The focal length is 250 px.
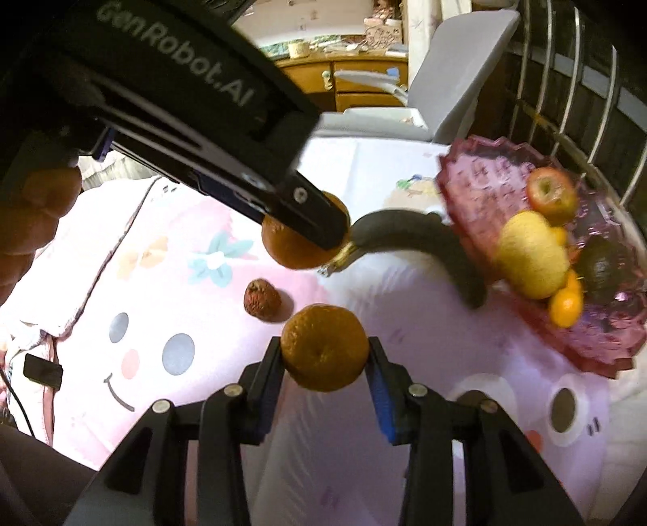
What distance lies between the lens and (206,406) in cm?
6.5

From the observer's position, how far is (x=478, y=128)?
1.865ft

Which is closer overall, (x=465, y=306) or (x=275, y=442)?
(x=275, y=442)

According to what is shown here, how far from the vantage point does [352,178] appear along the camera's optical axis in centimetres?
29.1

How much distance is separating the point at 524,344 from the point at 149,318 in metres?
0.364

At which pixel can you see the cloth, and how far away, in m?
(170, 263), 0.254 m

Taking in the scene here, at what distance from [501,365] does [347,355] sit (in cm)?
14.4

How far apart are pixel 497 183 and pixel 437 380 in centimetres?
22.4

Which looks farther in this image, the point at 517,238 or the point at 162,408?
the point at 517,238

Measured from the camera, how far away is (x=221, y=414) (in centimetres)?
6.2

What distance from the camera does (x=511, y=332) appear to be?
161 millimetres

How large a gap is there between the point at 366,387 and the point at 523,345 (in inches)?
5.49

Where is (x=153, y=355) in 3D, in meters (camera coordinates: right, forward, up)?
(-0.166, 0.191, -0.075)

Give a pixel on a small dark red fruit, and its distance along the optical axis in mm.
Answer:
(262, 302), 185 mm

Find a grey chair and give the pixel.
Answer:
(457,73)

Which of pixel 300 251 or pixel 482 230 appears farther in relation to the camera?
pixel 482 230

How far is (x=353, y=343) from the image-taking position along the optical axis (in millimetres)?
102

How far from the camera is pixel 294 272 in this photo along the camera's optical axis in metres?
0.222

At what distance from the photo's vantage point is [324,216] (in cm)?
9.4

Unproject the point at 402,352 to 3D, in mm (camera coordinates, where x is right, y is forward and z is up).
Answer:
(57, 170, -55)
